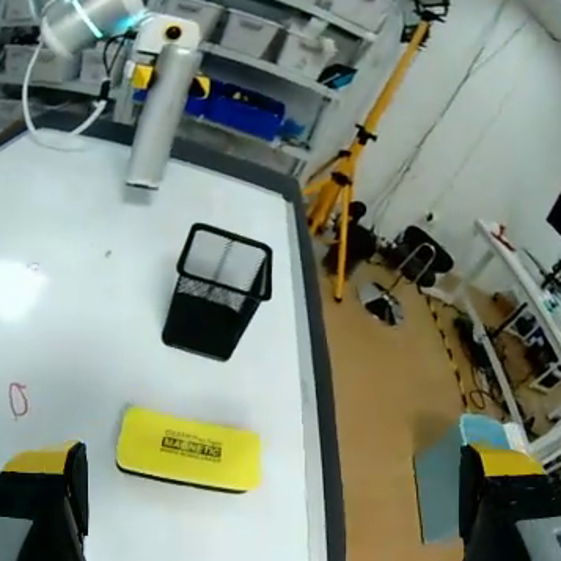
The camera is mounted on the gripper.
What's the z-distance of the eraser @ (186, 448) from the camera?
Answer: approx. 22 cm
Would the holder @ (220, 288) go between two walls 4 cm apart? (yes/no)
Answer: no
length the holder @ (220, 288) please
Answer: approx. 12 cm
